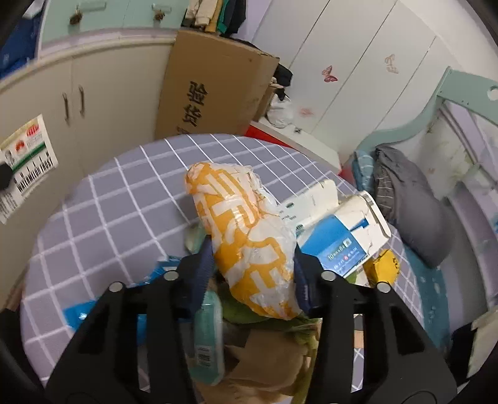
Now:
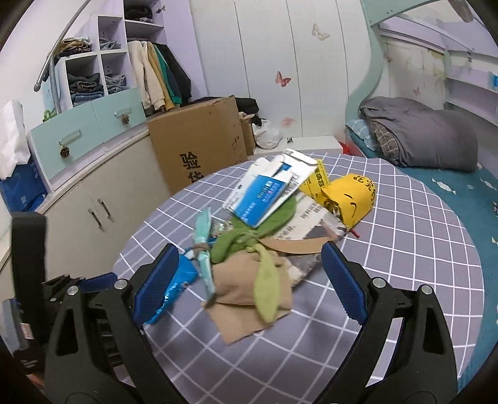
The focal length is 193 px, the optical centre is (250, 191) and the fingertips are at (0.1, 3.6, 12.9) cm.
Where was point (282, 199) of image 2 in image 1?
[352, 272]
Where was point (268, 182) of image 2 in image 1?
[347, 240]
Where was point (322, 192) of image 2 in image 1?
[372, 267]
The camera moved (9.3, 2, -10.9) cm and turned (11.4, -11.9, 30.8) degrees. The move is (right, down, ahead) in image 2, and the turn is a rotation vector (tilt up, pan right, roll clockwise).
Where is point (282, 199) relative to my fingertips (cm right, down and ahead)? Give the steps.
Same point in image 1: (352, 272)
Lens distortion: too large to triangulate
Depth ≈ 20.2 cm
Right of the camera = (x − centre x) × depth / focal length = (282 − 250) × 20.2 / 193 = 3.3 cm
Down from the camera = (y − centre y) × depth / focal length = (199 − 191) × 20.2 / 193 = 0.8 cm
Offset = (right, down, depth) − fingertips = (3.3, 0.8, 20.2) − (0.1, 3.6, 12.9) = (3.2, -2.8, 7.3) cm
Would the fingertips close on that exact spot? no
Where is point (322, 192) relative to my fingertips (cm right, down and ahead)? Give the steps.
Same point in image 1: (372, 267)
Lens distortion: too large to triangulate
Depth ≈ 21.9 cm
Right of the camera ≈ 8.5 cm
Down from the camera ≈ 0.1 cm
Offset = (right, down, depth) − fingertips = (8.5, 0.1, 21.9) − (0.1, 3.6, 12.9) = (8.4, -3.5, 9.0) cm
Would the fingertips close on that exact spot? no
